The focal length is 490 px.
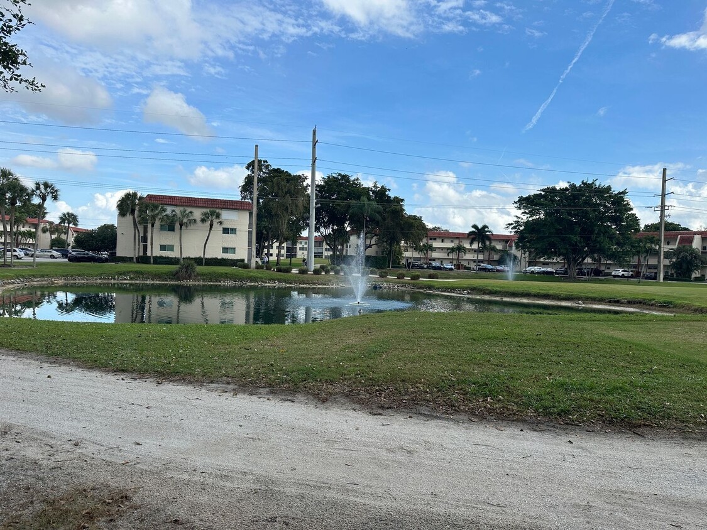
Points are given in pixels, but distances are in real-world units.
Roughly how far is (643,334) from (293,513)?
518 inches

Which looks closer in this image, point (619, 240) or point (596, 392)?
point (596, 392)

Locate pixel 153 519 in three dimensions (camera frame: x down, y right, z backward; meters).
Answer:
(2.09, -1.64, -3.98)

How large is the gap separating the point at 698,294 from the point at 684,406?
35024 millimetres

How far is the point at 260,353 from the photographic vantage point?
1037cm

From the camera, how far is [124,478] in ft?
15.3

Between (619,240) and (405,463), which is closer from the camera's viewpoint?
(405,463)

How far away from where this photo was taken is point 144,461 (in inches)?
199

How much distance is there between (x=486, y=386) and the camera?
7.96 metres

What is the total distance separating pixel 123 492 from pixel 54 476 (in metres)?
0.83

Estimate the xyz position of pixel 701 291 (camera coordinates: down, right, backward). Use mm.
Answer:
(2260, 30113, -42156)

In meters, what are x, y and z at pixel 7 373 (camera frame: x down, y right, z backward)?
(1.90, -6.07, -8.52)

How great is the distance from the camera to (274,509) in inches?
165

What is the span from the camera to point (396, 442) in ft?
19.3

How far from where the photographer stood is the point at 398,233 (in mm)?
74812

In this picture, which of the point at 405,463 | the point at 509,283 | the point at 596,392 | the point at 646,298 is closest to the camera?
the point at 405,463

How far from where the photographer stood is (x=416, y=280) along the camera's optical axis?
52.4 m

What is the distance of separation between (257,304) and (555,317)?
16697mm

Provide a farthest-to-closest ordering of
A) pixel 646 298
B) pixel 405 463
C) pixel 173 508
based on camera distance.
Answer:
pixel 646 298
pixel 405 463
pixel 173 508

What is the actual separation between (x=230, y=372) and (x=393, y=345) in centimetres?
359

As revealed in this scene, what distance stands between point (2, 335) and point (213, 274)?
35.0 metres

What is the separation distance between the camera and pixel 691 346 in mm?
11875

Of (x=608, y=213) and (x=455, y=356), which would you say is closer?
(x=455, y=356)
